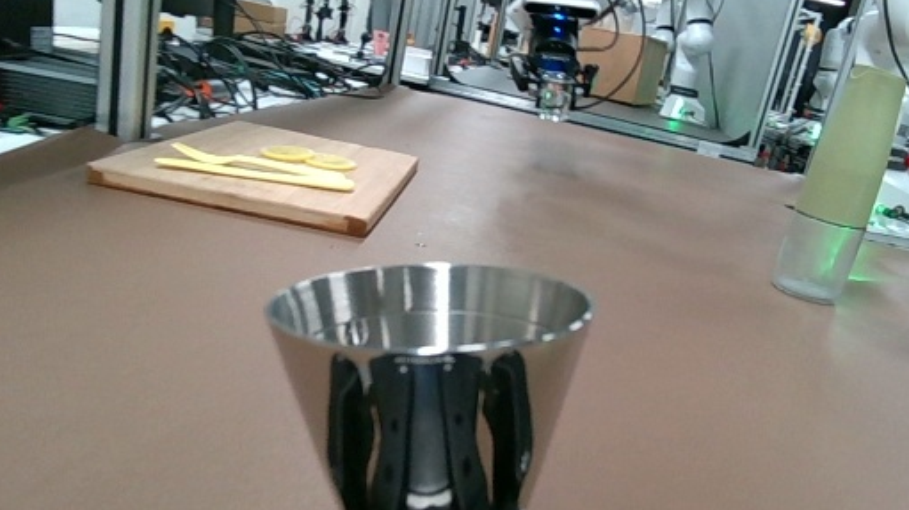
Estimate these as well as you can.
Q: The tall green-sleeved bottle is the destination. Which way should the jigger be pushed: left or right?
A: right
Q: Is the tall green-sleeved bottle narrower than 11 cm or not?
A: yep
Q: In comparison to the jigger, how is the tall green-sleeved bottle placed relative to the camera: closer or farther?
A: farther
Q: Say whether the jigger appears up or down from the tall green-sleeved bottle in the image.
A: down
